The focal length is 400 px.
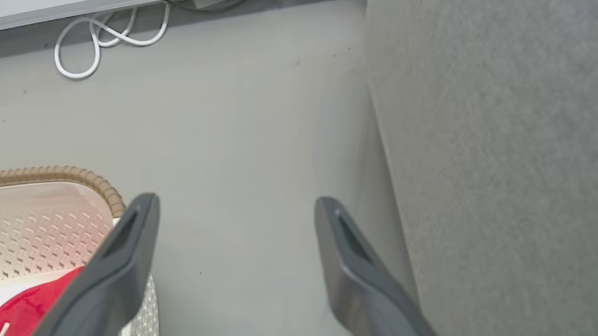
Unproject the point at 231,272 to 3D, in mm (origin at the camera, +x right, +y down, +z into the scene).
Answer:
(-69, 107, 393)

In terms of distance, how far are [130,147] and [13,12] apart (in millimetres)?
306

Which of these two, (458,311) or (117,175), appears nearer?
(458,311)

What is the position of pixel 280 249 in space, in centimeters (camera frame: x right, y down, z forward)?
(-2.0, 8.5, 40.9)

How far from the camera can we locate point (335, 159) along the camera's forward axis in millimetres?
475

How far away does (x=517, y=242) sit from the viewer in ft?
0.48

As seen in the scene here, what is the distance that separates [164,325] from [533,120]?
1.132ft

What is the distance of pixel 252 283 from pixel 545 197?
0.980ft

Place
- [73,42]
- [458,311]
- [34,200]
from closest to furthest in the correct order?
[458,311] < [34,200] < [73,42]

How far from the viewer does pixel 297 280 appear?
15.28 inches

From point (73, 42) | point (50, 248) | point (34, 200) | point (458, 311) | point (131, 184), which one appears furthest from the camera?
point (73, 42)

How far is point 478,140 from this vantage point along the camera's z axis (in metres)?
0.17

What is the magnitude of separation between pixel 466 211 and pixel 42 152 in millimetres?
522

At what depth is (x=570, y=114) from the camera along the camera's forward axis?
0.13 meters

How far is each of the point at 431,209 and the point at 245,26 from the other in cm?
50.0

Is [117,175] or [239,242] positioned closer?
[239,242]

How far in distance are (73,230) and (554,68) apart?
1.159 ft

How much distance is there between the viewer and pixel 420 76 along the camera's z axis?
0.24 metres

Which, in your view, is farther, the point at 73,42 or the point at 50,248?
the point at 73,42

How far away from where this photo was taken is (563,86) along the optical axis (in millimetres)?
131

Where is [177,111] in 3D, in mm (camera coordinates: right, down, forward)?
(-168, -78, 528)

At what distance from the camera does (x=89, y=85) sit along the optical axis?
1.858 feet

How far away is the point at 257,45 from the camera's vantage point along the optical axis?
1.979 feet
